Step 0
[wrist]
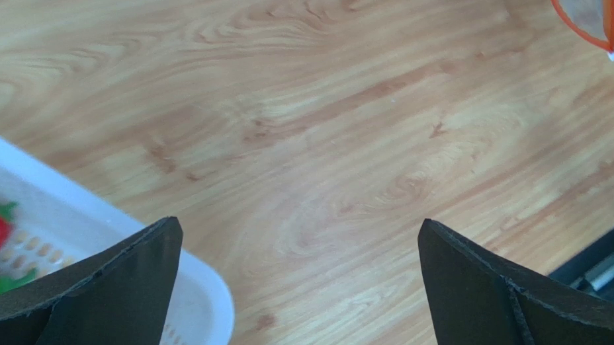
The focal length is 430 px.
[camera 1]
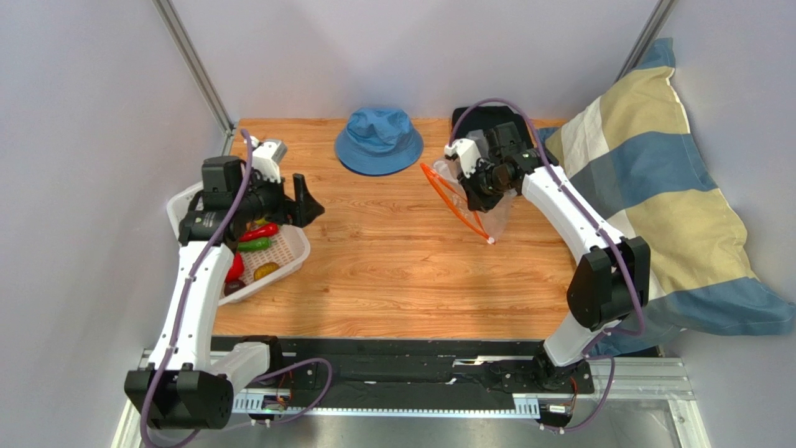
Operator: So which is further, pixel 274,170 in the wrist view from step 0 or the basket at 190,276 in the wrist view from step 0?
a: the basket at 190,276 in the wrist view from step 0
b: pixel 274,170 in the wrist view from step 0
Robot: b: pixel 274,170 in the wrist view from step 0
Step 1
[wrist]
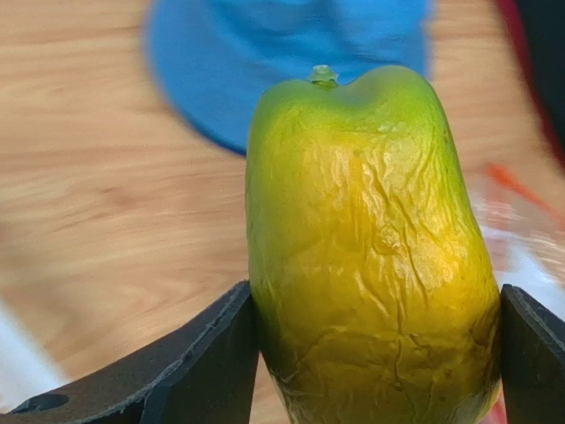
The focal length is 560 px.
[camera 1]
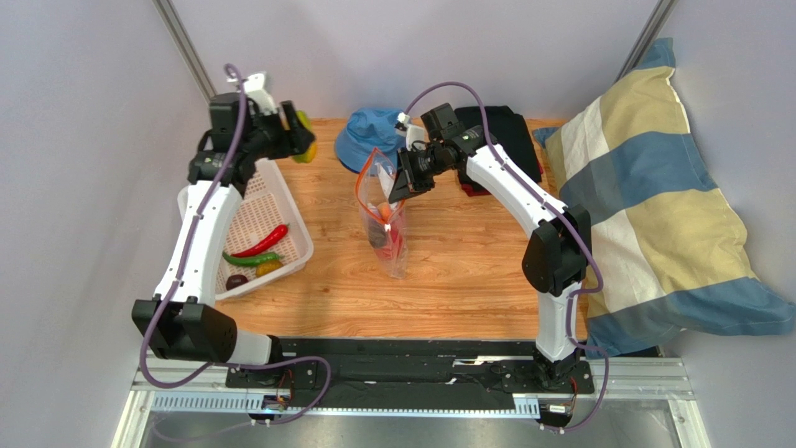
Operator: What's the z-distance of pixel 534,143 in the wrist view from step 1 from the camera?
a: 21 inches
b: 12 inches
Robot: a: 21 inches
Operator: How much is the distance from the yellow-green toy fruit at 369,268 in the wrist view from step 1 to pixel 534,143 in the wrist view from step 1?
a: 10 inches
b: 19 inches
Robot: b: 19 inches
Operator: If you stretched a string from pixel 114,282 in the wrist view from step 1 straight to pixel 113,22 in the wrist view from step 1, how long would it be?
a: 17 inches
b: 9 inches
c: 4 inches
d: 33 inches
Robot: b: 9 inches
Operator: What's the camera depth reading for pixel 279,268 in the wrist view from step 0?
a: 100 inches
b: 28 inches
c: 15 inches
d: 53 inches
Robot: c: 15 inches
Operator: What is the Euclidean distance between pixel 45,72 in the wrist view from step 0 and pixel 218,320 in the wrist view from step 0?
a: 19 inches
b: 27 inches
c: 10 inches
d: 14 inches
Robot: c: 10 inches
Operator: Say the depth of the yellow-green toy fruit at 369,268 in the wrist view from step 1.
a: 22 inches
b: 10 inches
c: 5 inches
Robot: c: 5 inches
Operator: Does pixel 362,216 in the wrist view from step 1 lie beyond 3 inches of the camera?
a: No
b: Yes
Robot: b: Yes
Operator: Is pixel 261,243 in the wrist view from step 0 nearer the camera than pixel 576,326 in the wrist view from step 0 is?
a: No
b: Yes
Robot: a: No
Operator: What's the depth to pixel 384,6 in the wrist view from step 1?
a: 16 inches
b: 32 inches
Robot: a: 16 inches
